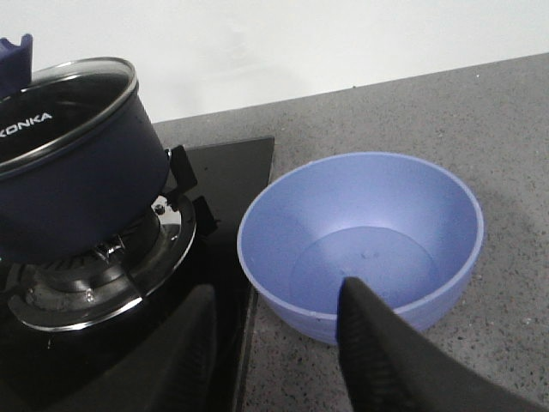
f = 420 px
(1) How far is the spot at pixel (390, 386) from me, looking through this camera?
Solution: 73 millimeters.
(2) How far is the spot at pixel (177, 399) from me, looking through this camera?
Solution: 76 millimeters.
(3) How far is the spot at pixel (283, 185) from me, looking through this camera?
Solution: 312 millimeters.
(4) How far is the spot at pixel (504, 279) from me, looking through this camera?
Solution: 288 millimeters.
